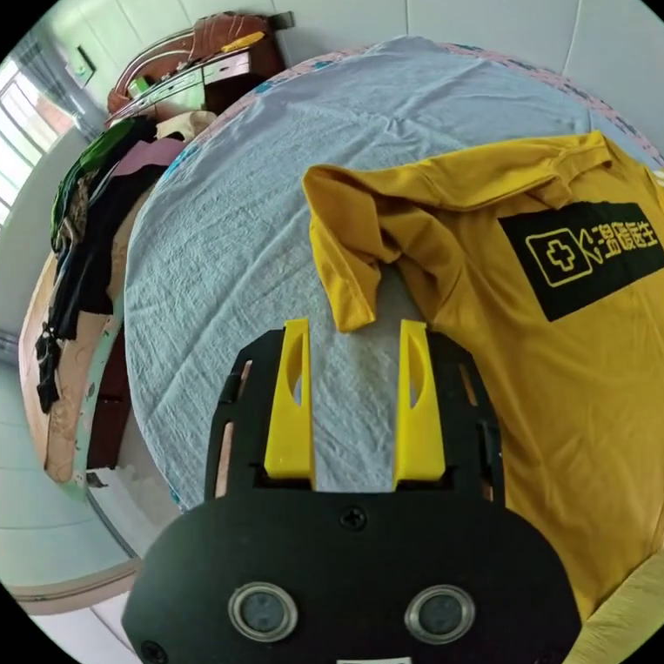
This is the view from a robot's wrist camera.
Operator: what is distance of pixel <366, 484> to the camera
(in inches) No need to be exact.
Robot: The distance between the lens and pixel <366, 484> is 7 in.
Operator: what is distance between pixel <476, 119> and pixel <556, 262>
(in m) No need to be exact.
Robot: The Euclidean distance from pixel <476, 119> to pixel <556, 262> measures 0.30 m.
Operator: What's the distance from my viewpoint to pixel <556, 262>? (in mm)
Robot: The range from the camera to pixel <556, 262> is 189 mm.
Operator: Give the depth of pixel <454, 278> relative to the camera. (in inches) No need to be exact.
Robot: Pixel <454, 278> sits 7 in from the camera.
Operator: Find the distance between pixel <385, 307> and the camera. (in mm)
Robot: The distance from the camera to pixel <385, 307> is 223 mm.
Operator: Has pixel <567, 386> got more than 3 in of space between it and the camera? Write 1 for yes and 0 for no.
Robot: 1
